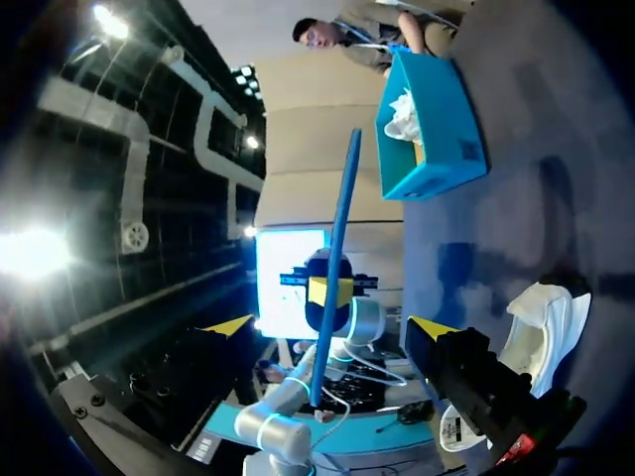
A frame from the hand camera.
From the camera, how far is pixel (162, 181)? (Unit: centimeters) Digits only. -> 281
I'd like to know the distance between pixel (473, 196) and pixel (162, 181). (Unit: centimeters) Digits only. -> 437
Pixel (473, 196) or pixel (243, 183): which one is nearer the camera? -> pixel (473, 196)
Guess how far pixel (172, 311) is from the lens. (Unit: centimeters) Digits only. -> 304
Between pixel (326, 109) and pixel (422, 108), what's closest to the camera? -> pixel (422, 108)
